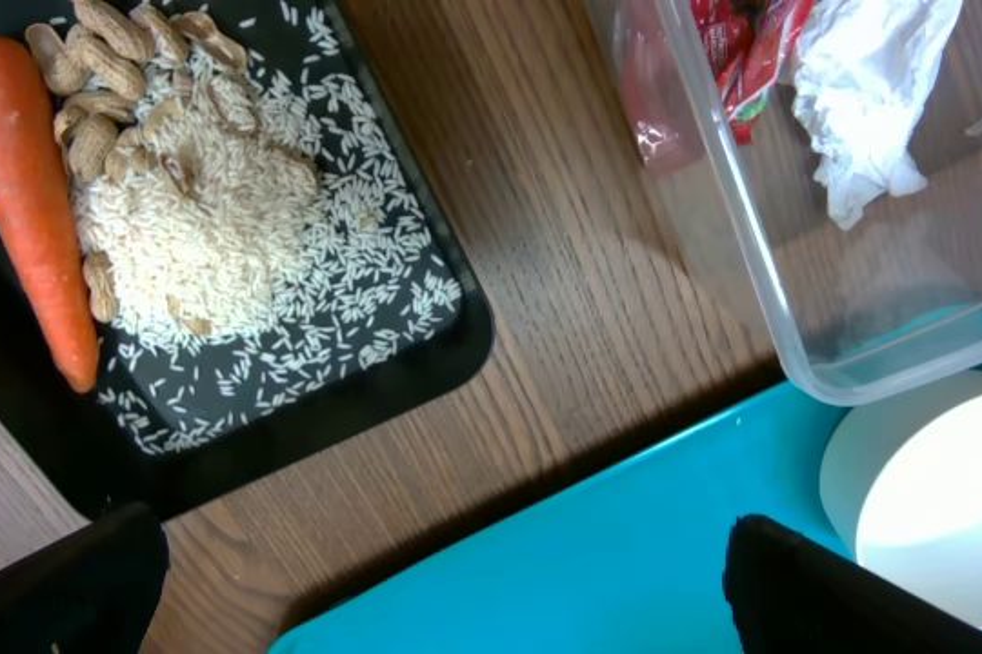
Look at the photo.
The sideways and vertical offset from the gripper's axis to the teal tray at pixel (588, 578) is 2.9 inches to the right and 7.0 inches down.
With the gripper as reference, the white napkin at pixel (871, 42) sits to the right.
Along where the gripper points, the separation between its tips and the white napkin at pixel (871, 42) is 6.1 inches.
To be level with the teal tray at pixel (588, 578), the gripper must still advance 5.7 inches.
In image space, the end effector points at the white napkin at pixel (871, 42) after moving up.
